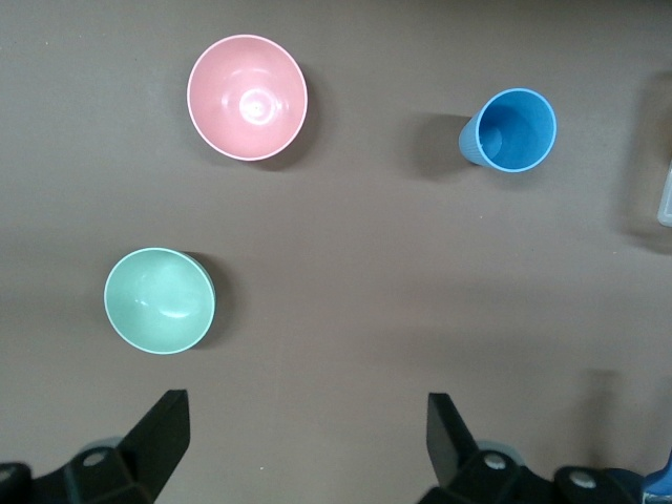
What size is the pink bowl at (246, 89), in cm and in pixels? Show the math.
Actual size ~ 13.4 cm
Edge pixels: (192, 70), (301, 124)
Size in the image = sqrt((301 - 192)**2 + (124 - 70)**2) = 122 px
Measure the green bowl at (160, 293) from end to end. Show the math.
Actual size ~ 13.1 cm
Edge pixels: (104, 300), (214, 300)
Size in the image = 214 - 104 = 110 px
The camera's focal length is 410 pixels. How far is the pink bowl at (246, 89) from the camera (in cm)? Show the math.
Distance = focal length * actual size / size in the image = 410 * 13.4 / 122 = 45.0 cm
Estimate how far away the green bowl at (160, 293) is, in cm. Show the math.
Distance = focal length * actual size / size in the image = 410 * 13.1 / 110 = 48.8 cm
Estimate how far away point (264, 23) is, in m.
0.49
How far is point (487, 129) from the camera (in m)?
0.51
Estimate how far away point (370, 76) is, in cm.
49.8
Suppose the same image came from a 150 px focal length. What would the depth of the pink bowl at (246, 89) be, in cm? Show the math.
Distance = focal length * actual size / size in the image = 150 * 13.4 / 122 = 16.5 cm
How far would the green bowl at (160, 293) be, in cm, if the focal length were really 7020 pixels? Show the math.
Distance = focal length * actual size / size in the image = 7020 * 13.1 / 110 = 836.0 cm
